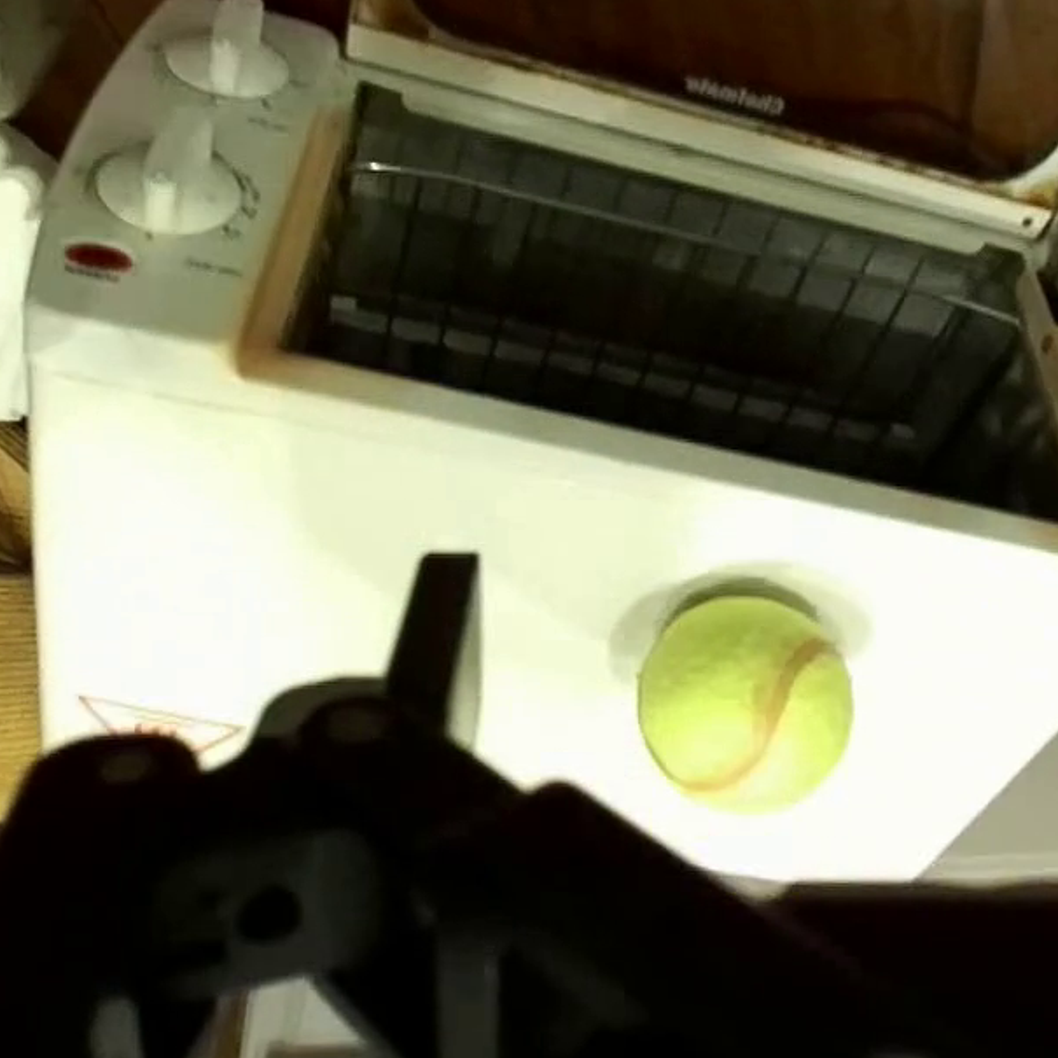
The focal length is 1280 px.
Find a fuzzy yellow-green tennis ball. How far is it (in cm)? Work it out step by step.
Location: (744, 679)
Endpoints: (745, 597), (745, 812)
Apparent span = 812 - 597 = 215 px
Real span ~ 6.1 cm
Distance = focal length * real span / apparent span = 1280 * 6.1 / 215 = 36.3 cm
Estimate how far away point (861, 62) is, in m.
0.484
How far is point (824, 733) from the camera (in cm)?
36.3
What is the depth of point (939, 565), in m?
0.389
